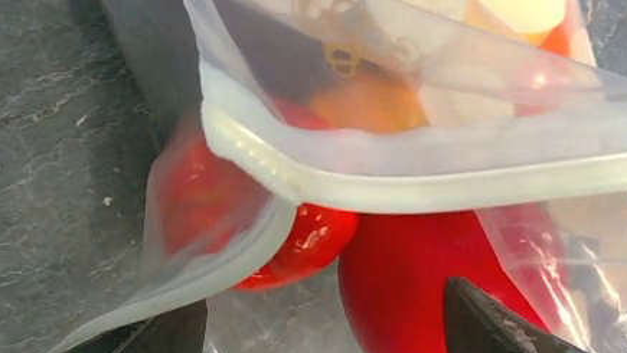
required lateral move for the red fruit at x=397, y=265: right
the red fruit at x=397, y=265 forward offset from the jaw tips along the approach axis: 0.7 in
